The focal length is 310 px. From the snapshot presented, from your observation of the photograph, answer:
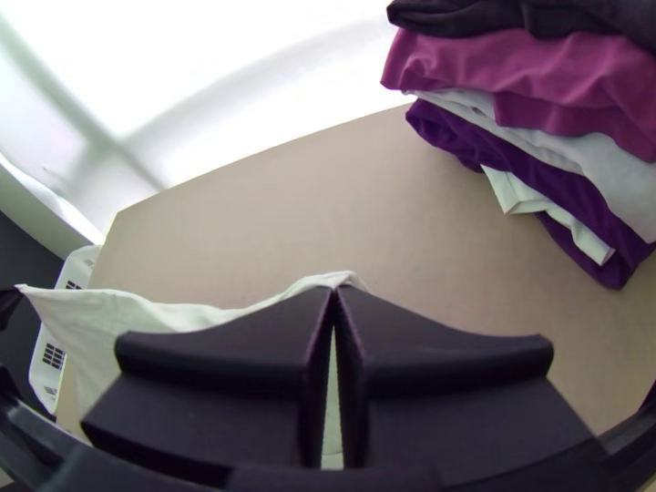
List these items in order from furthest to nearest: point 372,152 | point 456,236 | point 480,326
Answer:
point 372,152 → point 456,236 → point 480,326

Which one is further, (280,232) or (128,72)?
(128,72)

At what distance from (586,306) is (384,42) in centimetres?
47.9

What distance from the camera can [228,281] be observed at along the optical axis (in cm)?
42.7

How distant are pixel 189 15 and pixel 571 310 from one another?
0.669 metres

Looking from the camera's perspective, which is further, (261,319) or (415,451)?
(261,319)

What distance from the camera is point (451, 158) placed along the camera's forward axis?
35.8cm

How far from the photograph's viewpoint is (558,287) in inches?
9.03

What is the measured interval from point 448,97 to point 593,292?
0.231 meters

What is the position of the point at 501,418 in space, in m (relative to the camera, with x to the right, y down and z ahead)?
(0.024, 0.025, 0.034)

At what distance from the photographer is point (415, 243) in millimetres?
327

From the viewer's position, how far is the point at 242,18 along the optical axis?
405mm

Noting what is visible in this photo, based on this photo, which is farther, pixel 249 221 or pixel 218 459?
pixel 249 221

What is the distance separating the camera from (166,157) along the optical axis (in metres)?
0.699

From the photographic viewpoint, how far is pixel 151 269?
54.3cm

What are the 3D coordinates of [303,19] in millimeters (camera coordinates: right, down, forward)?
(-42, -364, 409)

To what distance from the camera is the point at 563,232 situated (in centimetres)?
23.8

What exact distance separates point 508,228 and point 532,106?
0.477 ft

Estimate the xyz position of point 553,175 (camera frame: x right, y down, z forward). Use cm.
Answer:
(18.4, -5.2, 20.2)

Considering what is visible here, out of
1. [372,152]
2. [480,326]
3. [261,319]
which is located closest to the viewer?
[261,319]

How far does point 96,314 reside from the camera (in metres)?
0.233

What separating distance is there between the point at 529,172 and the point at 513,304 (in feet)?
0.390

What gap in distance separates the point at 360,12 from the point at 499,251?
1.353 ft
